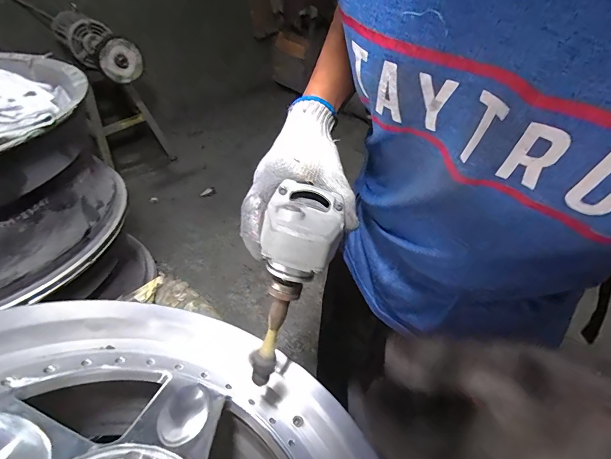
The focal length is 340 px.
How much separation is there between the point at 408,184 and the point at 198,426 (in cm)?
28.4

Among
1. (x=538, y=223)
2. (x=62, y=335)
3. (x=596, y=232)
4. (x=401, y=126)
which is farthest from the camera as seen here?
(x=62, y=335)

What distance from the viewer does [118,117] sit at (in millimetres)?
1918

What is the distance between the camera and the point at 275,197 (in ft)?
1.054

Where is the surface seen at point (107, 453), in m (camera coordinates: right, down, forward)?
(-0.144, 0.163, 0.249)

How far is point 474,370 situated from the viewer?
0.201 meters

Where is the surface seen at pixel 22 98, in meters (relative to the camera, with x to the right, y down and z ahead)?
(-0.437, -0.203, 0.529)

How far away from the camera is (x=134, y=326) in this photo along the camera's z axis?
0.368 meters

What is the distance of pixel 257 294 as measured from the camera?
144.4 centimetres

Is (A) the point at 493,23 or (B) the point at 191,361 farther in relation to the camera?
(B) the point at 191,361

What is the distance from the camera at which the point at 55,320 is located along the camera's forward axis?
32.9 centimetres

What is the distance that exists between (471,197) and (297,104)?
0.218 meters

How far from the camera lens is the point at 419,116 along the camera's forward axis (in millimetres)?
254

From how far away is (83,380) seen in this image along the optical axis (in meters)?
0.317

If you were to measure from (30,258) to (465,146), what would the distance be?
638mm

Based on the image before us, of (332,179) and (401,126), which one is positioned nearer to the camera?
(401,126)

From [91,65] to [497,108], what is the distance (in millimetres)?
2027

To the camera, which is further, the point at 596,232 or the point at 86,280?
the point at 86,280

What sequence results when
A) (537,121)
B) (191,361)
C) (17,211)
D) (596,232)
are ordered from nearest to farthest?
(537,121)
(596,232)
(191,361)
(17,211)

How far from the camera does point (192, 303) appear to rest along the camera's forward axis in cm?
47.7

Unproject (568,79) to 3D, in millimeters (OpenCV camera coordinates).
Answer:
(123, -70, 160)

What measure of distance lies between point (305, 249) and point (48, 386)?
0.839 feet

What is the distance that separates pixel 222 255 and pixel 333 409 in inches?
53.20
